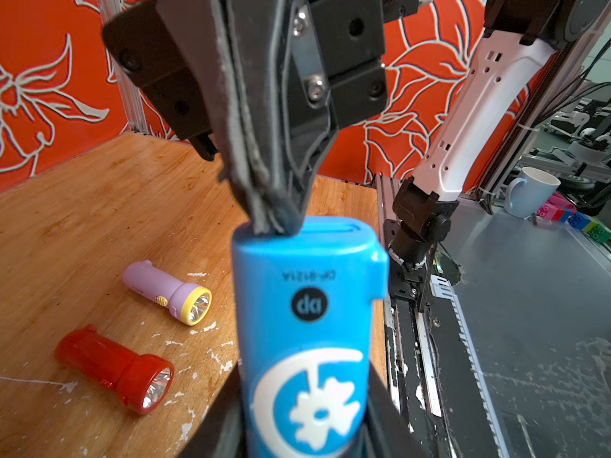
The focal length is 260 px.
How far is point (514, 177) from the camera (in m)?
0.655
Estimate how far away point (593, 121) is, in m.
0.899
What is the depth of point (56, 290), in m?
0.349
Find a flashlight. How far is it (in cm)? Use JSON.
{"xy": [130, 374], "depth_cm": 25.4}
